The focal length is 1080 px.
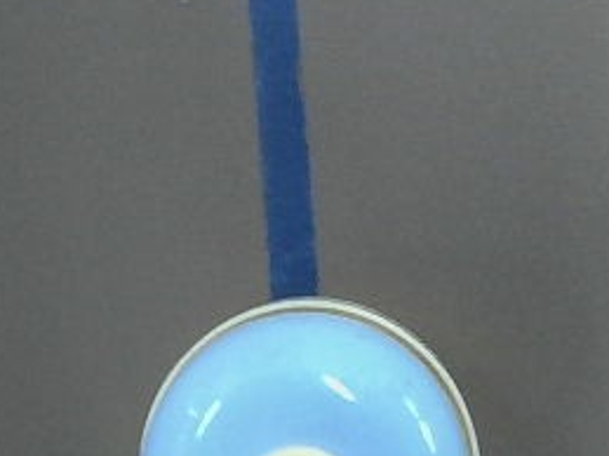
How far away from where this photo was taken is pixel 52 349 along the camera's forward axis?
0.228m

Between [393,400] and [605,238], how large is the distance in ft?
0.211

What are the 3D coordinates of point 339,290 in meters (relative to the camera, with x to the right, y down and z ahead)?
(0.007, 0.013, 0.224)

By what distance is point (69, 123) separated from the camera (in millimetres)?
230

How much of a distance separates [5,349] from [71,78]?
5.9 centimetres

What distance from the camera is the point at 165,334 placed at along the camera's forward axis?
22.7 cm

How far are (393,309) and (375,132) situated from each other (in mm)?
37

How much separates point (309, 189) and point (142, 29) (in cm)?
5.0

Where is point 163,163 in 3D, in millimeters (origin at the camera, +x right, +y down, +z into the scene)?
(-30, -14, 228)

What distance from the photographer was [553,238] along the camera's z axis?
0.221 meters

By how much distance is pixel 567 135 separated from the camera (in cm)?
22.2

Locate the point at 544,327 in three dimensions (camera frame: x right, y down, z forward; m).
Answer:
(0.048, 0.020, 0.221)

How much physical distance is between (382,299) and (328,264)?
13 mm

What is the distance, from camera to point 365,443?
18.2 cm

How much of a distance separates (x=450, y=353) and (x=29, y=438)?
3.51 inches

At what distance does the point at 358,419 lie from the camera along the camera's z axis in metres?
0.182

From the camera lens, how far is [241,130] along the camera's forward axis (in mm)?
227

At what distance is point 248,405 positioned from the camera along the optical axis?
184 mm
